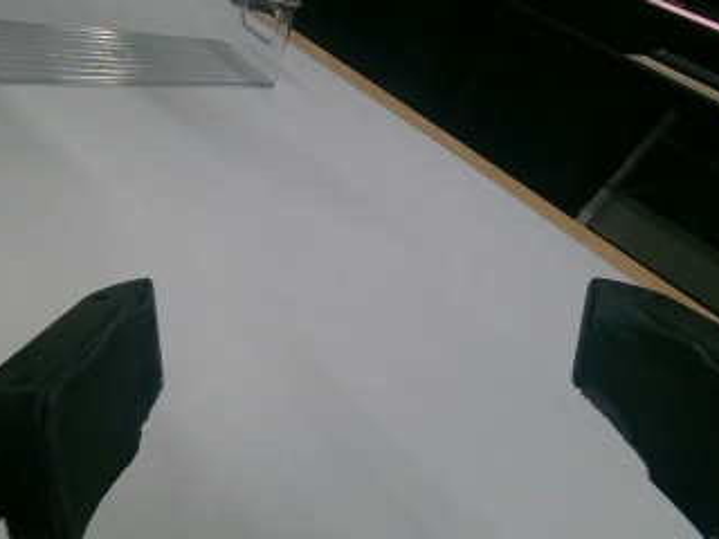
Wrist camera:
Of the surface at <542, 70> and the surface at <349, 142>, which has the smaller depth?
the surface at <349, 142>
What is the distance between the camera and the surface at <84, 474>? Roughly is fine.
approx. 6 centimetres
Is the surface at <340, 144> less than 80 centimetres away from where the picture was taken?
yep
